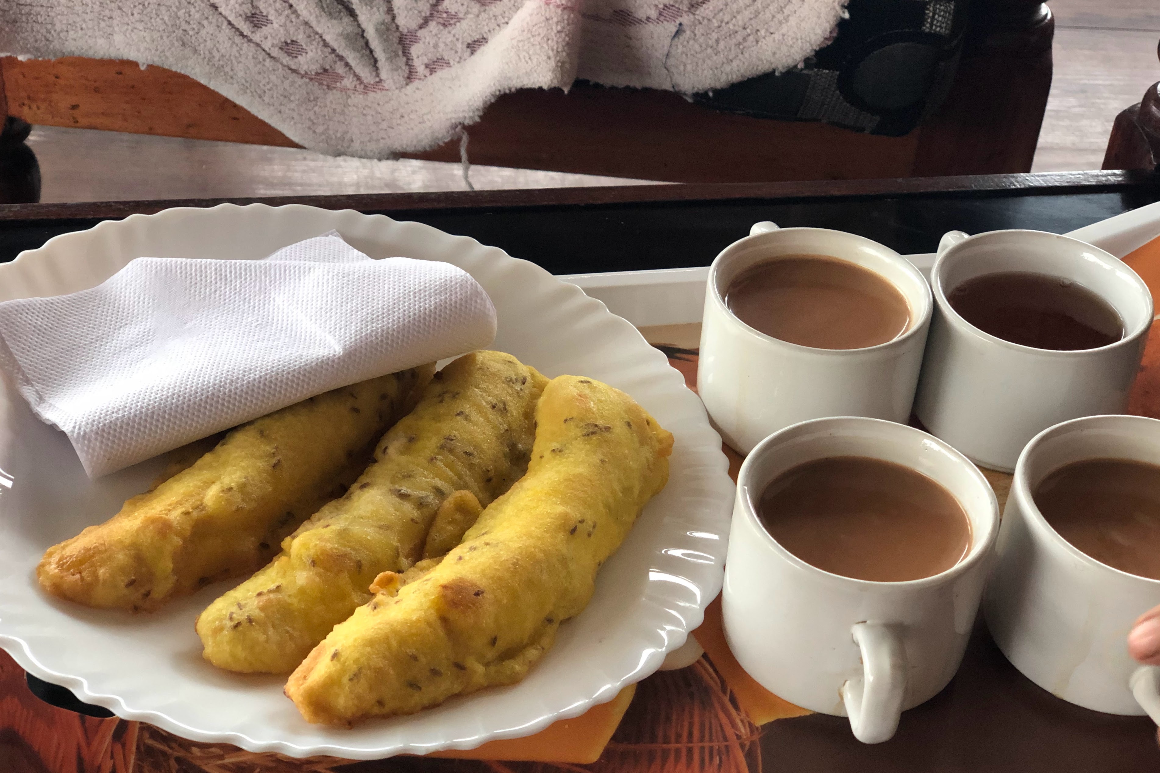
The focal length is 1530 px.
Can you tell whether the white ceramic cup seen at (852, 614) is broader than 5 inches? Answer yes or no.
No.
How wide does the hand have to open to take the fried banana fritter seen at (231, 501)? Answer in inches.
Approx. 1.7 inches.
Please, the length of the brown liquid in cup seen at (864, 519)? Answer in inches.
Approx. 2.5 inches.
Report the depth value at the brown liquid in cup seen at (864, 519). Answer in inches.
Approx. 17.9 inches.
